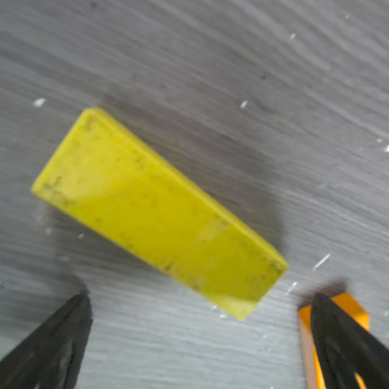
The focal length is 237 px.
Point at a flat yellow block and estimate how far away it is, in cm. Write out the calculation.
Location: (156, 213)
Endpoints: (138, 257), (191, 181)
Size in the image = sqrt((191 - 138)^2 + (257 - 181)^2) = 93 px
Actual size: about 2.9 cm
Distance from the camera = focal length * actual size / size in the image = 237 * 2.9 / 93 = 7.4 cm
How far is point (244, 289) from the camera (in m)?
0.088
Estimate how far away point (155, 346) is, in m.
0.106
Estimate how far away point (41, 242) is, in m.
0.084
